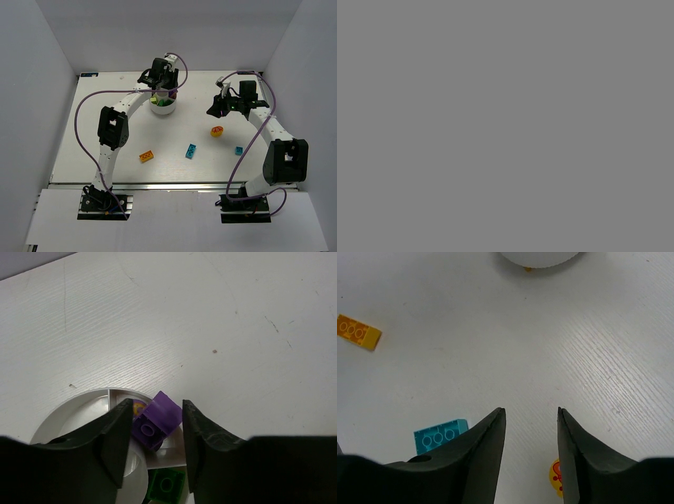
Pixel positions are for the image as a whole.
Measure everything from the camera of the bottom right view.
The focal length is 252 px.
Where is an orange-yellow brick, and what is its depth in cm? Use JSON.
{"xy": [357, 333], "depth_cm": 36.1}
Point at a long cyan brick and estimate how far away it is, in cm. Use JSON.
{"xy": [439, 434], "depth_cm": 30.8}
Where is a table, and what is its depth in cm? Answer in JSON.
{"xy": [532, 413], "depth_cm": 30.7}
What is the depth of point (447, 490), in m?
0.060
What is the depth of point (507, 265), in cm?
34.5
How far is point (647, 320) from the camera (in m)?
0.294
